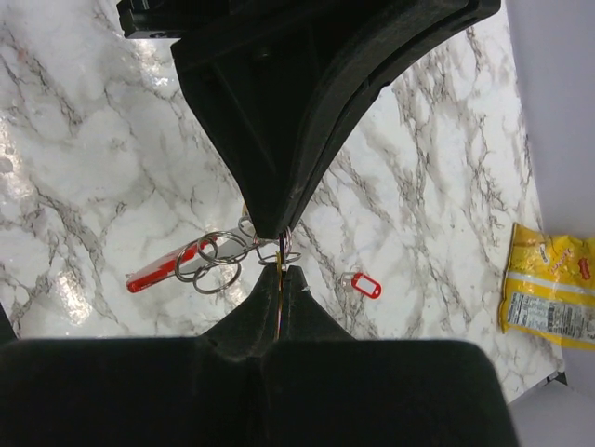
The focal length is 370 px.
Prompt: Say which is nearer to the lens: pixel (570, 247) or pixel (265, 287). Reply in plain English.
Response: Pixel (265, 287) is closer.

Prompt: Would you say pixel (403, 41) sits under 0.19m away from the camera? True or false?
Response: true

Prompt: Which is closer to the camera if you compare pixel (156, 289) and pixel (452, 247)? Reply in plain English.
Response: Going with pixel (156, 289).

Prompt: What's the camera depth reading for pixel (59, 105)? No need to be exact. Reply in plain English.
Response: That's 0.33m.

Prompt: how far between pixel (570, 247) and pixel (403, 41)
No need to be exact. Reply in plain English.
Response: Roughly 0.60m in a straight line.

Prompt: How far off is pixel (156, 289) from pixel (265, 287)? No need to be exact. Reply in plain English.
Response: 0.30m

Prompt: Need depth of pixel (191, 289) from the camera. No need to be exact. Reply in plain English.
Response: Somewhere near 0.39m.

